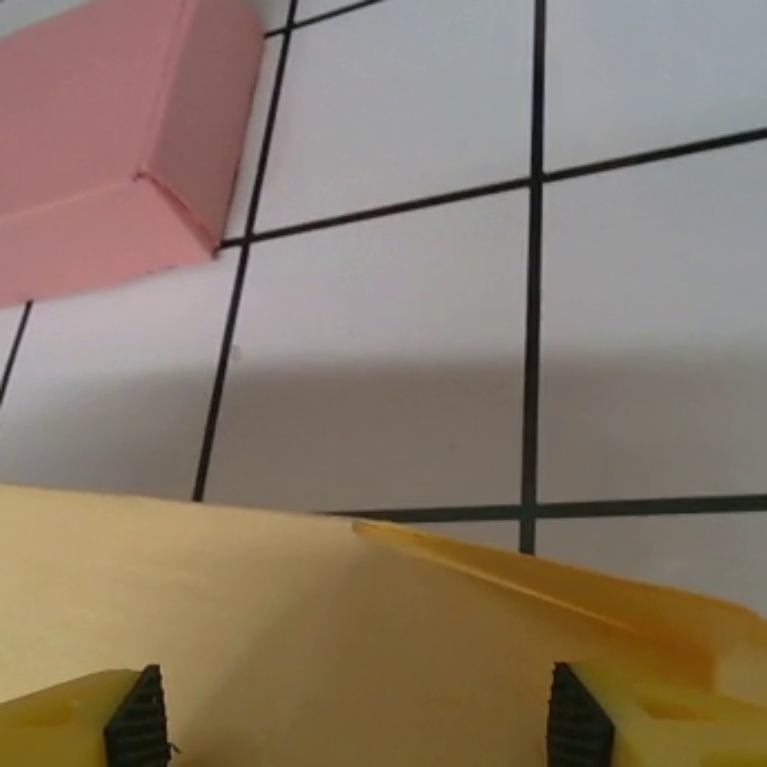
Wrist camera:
[request] What vertical correction in the tool frame aligns the tool tip with the pink box at pixel (63, 158), in cm?
[reply] 1.0 centimeters up.
[request] What's the camera's distance to the pink box at pixel (63, 158), in cm?
[reply] 29.6 centimeters.
[request] how much to nudge the hand left or right for the pink box at pixel (63, 158)
Report lengths in cm.
[reply] 9.6 centimeters left.
